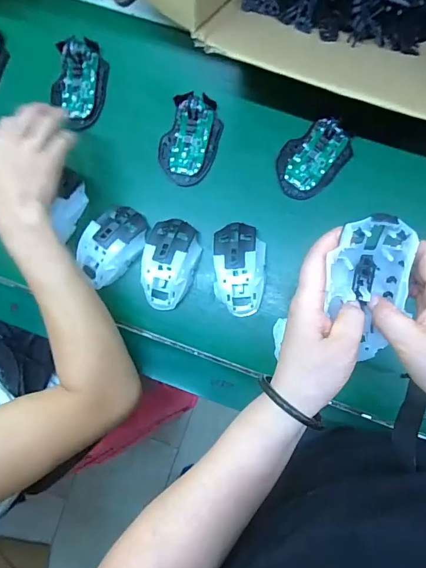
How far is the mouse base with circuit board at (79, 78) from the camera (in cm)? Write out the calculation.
Edge pixels: (85, 37), (74, 129)
Physical span ≈ 12.5 cm
Span in the image = √((85 - 74)² + (129 - 37)²) = 93 px
Focal length ≈ 400 px
Depth = focal length × physical span / span in the image = 400 × 12.5 / 93 = 53.8 cm
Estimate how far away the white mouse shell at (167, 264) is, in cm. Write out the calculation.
Edge pixels: (182, 220), (154, 309)
Physical span ≈ 12.2 cm
Span in the image = √((182 - 154)² + (309 - 220)²) = 93 px
Depth = focal length × physical span / span in the image = 400 × 12.2 / 93 = 52.5 cm
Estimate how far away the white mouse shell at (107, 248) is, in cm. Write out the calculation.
Edge pixels: (80, 266), (146, 221)
Physical span ≈ 10.6 cm
Span in the image = √((146 - 80)² + (266 - 221)²) = 80 px
Depth = focal length × physical span / span in the image = 400 × 10.6 / 80 = 53.0 cm
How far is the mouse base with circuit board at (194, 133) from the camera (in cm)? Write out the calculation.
Edge pixels: (205, 94), (175, 184)
Physical span ≈ 12.5 cm
Span in the image = √((205 - 175)² + (184 - 94)²) = 95 px
Depth = focal length × physical span / span in the image = 400 × 12.5 / 95 = 52.6 cm
